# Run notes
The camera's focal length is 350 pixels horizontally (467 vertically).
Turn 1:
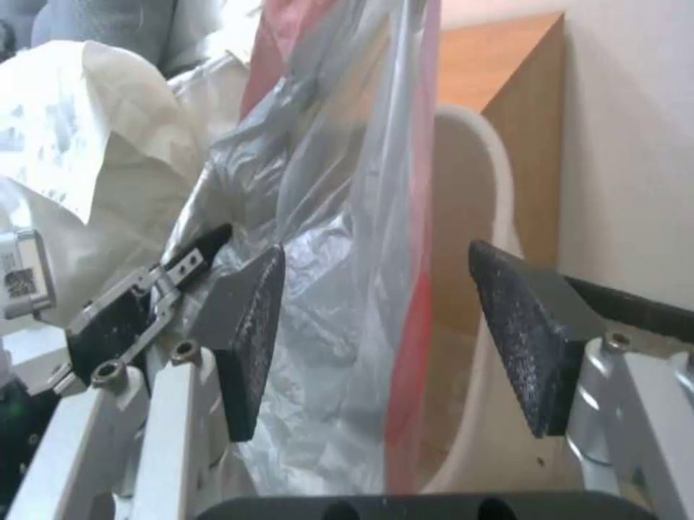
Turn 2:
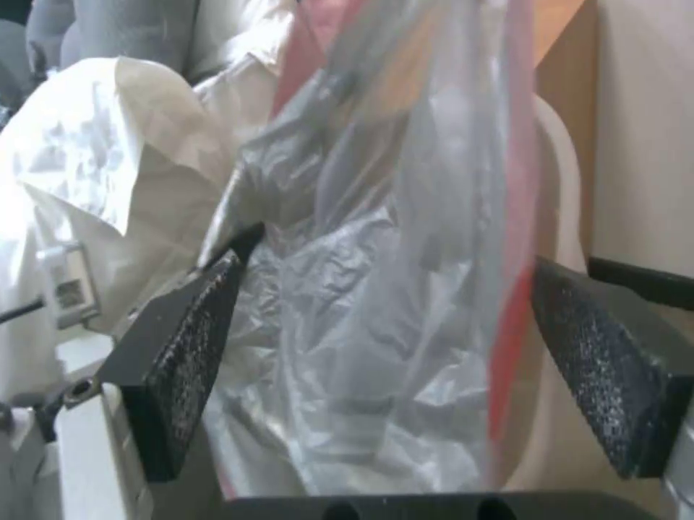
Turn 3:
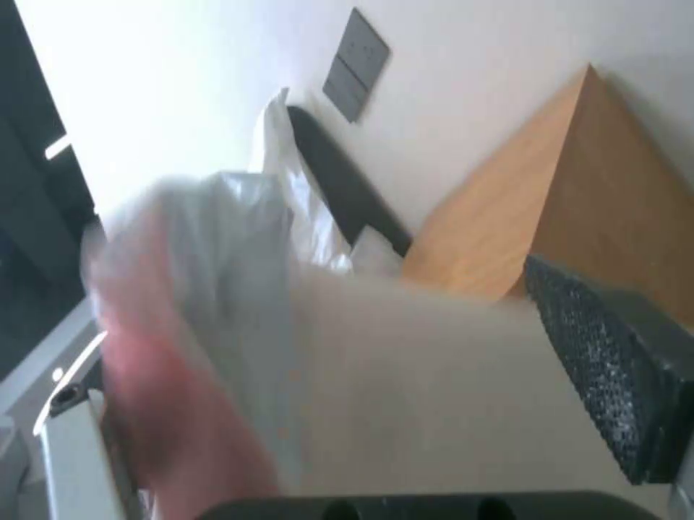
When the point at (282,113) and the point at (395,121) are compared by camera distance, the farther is the point at (282,113).
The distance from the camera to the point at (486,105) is 65.7 cm.
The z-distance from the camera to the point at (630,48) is 48.7 cm.
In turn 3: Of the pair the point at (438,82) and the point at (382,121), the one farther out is the point at (382,121).
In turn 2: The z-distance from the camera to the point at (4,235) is 32.0 cm.
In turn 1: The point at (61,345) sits 18.8 cm from the camera.
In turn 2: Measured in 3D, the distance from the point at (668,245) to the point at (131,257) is 82.6 cm.
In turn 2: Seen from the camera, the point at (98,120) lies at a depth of 32.3 cm.
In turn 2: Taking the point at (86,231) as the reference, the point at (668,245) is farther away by 25.6 cm.
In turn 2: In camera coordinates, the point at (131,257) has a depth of 37.0 cm.
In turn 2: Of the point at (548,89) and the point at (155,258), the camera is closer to the point at (155,258).
